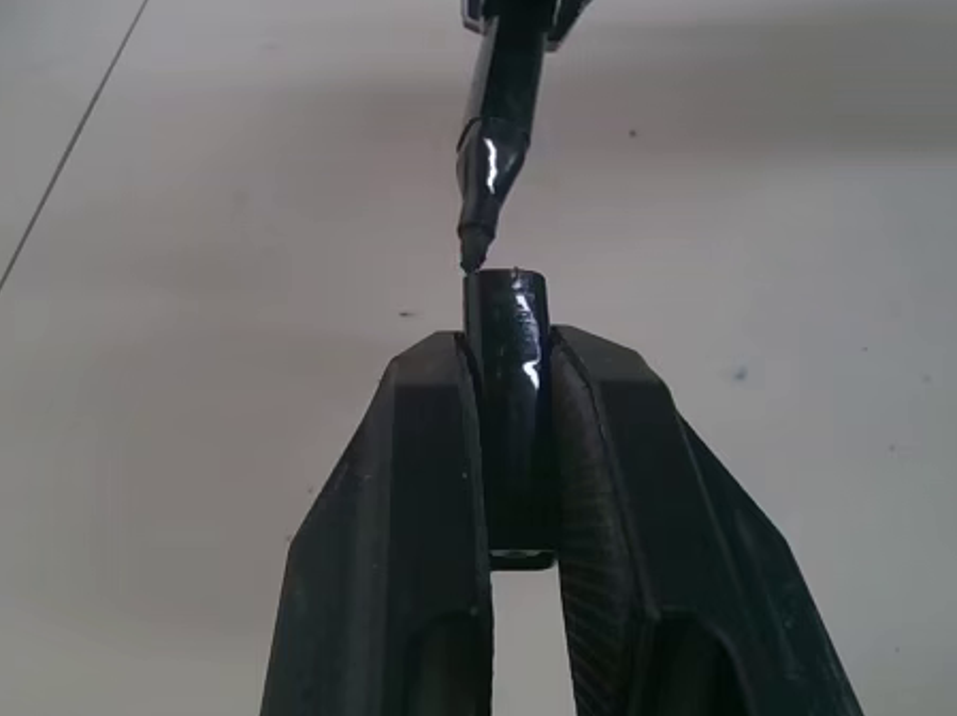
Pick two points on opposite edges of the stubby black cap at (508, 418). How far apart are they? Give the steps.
Real span ≈ 3.3 cm
Edges: (506, 269), (512, 569)
Span in the image = sqrt((512 - 506)^2 + (569 - 269)^2) = 300 px
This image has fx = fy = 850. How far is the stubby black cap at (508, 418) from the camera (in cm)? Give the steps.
Depth = focal length * real span / span in the image = 850 * 3.3 / 300 = 9.3 cm
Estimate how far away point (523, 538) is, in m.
0.085
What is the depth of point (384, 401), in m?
0.078
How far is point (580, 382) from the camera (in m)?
0.080
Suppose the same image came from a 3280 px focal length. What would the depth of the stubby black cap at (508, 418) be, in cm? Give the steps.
Depth = focal length * real span / span in the image = 3280 * 3.3 / 300 = 36.1 cm
